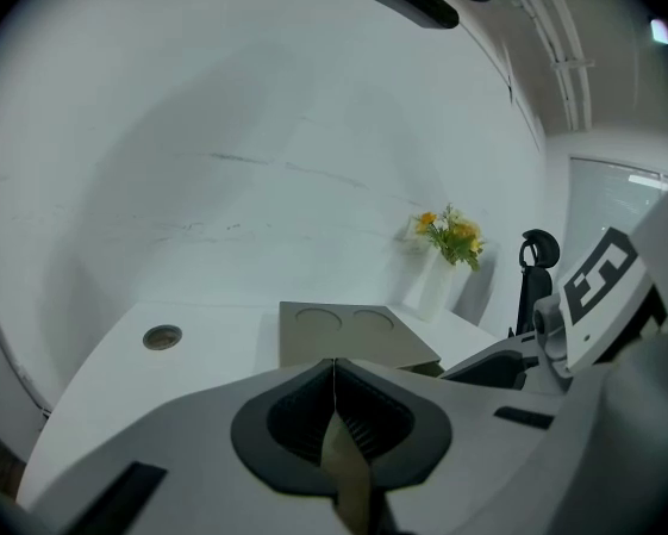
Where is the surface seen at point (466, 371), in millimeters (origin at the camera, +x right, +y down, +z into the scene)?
(114, 88, 120)

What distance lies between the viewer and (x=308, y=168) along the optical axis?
331 millimetres

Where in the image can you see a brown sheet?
(348, 473)

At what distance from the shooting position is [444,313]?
1.762 feet

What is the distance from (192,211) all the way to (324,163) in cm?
26.7

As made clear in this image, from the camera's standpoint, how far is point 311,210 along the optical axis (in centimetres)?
35.9

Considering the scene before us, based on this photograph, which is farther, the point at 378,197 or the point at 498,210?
the point at 498,210

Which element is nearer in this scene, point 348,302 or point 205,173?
point 205,173

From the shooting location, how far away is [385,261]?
0.48 meters

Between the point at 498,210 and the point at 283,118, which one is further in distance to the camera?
the point at 498,210

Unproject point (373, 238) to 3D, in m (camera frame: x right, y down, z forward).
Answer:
(0.098, -0.072, 0.441)

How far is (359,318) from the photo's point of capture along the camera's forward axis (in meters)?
0.32

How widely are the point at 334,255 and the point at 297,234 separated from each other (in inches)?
3.90

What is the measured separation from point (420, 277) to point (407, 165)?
0.35m

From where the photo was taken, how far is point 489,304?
1033 mm

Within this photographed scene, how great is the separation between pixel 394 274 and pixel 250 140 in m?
0.48

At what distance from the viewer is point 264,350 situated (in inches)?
10.20

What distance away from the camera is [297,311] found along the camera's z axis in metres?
0.30
